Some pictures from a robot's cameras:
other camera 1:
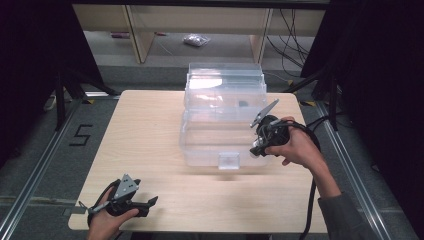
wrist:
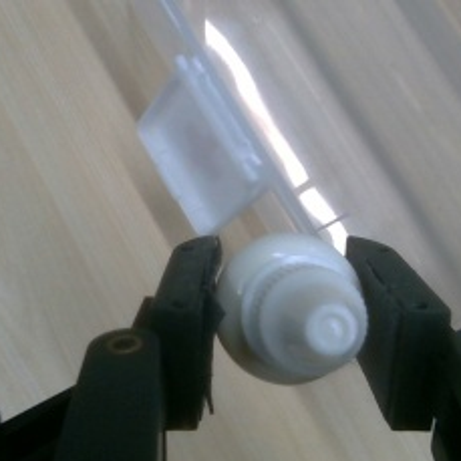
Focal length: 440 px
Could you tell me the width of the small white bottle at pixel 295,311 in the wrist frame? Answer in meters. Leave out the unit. 0.027
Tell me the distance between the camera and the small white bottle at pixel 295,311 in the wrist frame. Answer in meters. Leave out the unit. 0.074
